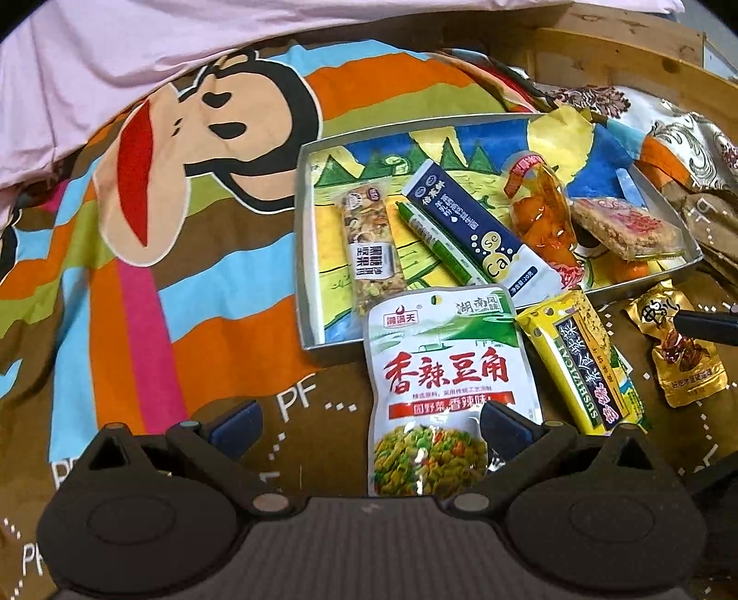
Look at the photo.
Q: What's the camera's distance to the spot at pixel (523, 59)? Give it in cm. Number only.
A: 49.9
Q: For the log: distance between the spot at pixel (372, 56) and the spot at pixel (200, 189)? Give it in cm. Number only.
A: 30.9
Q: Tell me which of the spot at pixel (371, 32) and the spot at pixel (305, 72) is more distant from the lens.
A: spot at pixel (371, 32)
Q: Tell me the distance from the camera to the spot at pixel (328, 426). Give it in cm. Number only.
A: 20.2
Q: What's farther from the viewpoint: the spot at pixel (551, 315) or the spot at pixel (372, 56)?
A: spot at pixel (372, 56)
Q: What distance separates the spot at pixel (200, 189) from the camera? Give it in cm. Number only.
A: 30.3
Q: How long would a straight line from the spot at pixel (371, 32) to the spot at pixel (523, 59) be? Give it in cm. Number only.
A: 32.4
